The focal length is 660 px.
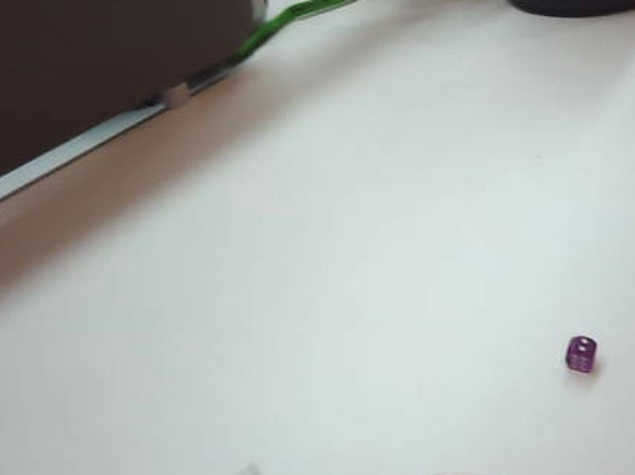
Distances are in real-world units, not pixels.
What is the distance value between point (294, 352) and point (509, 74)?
338 mm

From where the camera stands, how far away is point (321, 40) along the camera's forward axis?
0.667m

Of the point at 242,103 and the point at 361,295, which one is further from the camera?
the point at 242,103

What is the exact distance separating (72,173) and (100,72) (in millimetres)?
79

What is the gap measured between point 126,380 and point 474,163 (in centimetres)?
26.3

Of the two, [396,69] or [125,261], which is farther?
[396,69]

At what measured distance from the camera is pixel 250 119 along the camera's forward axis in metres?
0.551

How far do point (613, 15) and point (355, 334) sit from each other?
45.8 centimetres

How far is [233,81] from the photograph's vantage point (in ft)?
2.030

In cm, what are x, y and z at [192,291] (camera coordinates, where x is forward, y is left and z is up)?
(38.8, 7.2, -3.1)

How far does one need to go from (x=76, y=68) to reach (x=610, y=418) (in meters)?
0.422

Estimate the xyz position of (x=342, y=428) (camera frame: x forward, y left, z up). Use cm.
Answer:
(29.6, -1.1, -8.6)

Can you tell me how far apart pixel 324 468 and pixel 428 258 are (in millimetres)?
144

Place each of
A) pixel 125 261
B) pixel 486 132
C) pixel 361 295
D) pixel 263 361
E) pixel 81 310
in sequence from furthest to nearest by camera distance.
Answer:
pixel 486 132
pixel 125 261
pixel 81 310
pixel 361 295
pixel 263 361

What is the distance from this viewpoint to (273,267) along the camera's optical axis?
15.53 inches

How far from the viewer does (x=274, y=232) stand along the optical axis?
0.422 meters

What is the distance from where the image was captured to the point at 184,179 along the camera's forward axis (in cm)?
48.9

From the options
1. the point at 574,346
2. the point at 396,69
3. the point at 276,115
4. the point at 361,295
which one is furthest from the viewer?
the point at 396,69

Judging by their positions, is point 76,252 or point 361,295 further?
point 76,252

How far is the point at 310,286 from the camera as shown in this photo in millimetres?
376

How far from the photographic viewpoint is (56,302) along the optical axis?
0.398 metres

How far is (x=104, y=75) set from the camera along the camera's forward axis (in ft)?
1.701

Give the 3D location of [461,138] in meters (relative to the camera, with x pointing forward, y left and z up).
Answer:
(0.480, -0.105, 0.072)
